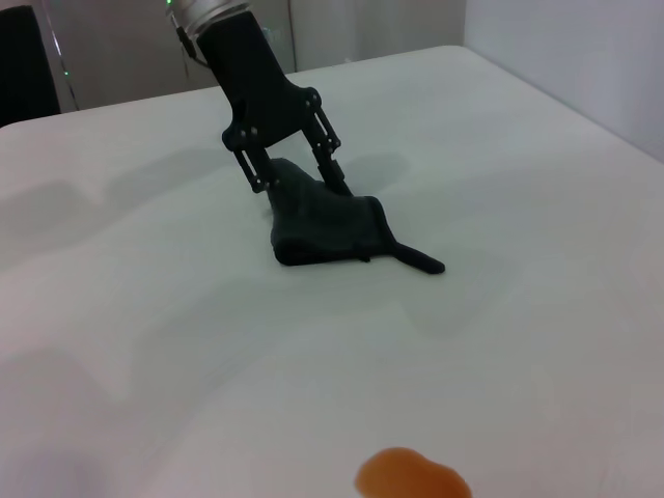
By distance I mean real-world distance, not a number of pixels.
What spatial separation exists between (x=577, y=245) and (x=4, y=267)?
0.439m

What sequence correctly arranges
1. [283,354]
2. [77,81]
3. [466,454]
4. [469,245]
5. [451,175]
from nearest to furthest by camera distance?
[466,454] < [283,354] < [469,245] < [451,175] < [77,81]

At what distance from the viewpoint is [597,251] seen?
0.476 meters

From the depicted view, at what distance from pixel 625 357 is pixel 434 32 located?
3.003 feet

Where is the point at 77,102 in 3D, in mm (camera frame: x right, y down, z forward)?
(-736, -418, 1785)

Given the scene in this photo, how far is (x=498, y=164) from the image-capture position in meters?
0.584

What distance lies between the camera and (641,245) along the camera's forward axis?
479mm

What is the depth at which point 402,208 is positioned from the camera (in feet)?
1.742

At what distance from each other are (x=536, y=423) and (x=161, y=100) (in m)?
0.558

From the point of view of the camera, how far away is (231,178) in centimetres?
57.9

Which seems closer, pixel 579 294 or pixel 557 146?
pixel 579 294

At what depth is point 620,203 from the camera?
52.4cm

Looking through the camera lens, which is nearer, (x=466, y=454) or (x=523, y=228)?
(x=466, y=454)

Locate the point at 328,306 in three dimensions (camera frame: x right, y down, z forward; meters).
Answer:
(-0.007, 0.039, 0.436)

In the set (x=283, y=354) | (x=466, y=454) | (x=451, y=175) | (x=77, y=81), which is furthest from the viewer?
(x=77, y=81)

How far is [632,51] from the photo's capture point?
57.1 centimetres

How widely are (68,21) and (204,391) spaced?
1582mm

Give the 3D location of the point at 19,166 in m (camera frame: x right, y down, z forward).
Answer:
(-0.309, -0.081, 0.614)

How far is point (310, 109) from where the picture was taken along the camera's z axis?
1.534 ft

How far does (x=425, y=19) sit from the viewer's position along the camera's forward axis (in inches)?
47.05

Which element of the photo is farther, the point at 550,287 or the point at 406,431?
the point at 550,287

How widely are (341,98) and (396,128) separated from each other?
0.316ft

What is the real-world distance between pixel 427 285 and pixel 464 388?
0.308 feet
